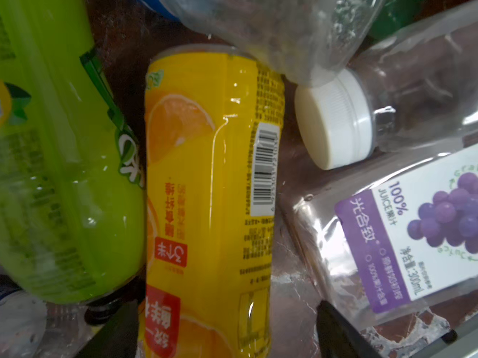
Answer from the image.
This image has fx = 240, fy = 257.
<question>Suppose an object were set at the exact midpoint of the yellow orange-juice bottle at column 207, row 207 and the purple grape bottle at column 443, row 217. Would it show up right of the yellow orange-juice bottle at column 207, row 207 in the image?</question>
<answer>Yes.</answer>
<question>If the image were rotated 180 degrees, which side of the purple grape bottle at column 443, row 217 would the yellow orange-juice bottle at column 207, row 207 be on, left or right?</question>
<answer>Right.</answer>
